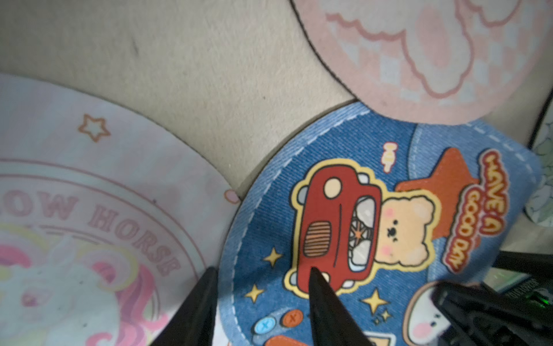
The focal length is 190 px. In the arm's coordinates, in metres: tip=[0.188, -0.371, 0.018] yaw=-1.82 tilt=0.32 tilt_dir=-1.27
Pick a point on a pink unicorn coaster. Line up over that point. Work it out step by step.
Pink unicorn coaster: pixel (90, 224)
Where the gripper would land: (270, 273)
Gap right in the image ≈ -0.068 m
Gap up in the image ≈ 0.039 m
Image right, in the arm's axes = (cos(yaw), sin(yaw)) = (cos(-1.82), sin(-1.82)) = (-0.247, -0.969)
Image up, in the arm's axes = (-sin(yaw), cos(yaw)) = (0.969, -0.247)
Move = gap right * image right + gap up * image up = -0.068 * (-0.247, -0.969) + 0.039 * (0.969, -0.247) = (0.055, 0.056) m
Target = tip + move = (0.188, -0.371) + (0.055, 0.056) = (0.243, -0.315) m
Distance to move = sqrt(0.055^2 + 0.056^2) = 0.078 m
Lined up before the move (within 0.02 m)? 0.078 >= 0.02, so no
